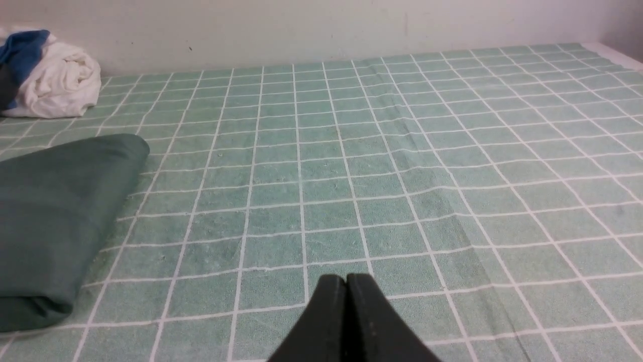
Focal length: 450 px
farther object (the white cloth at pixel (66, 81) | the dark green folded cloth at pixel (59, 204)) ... The white cloth
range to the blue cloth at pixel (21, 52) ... 0.646m
